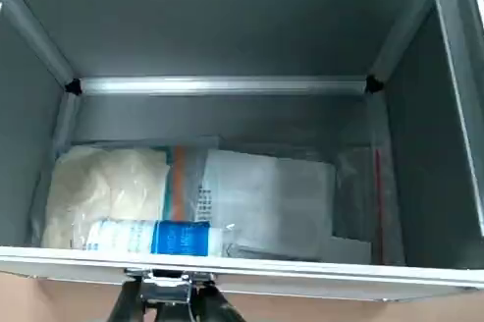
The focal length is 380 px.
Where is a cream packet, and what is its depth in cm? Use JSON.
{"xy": [103, 199], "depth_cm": 25.9}
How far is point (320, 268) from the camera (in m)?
0.13
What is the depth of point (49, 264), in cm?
14.8
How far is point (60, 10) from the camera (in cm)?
23.4
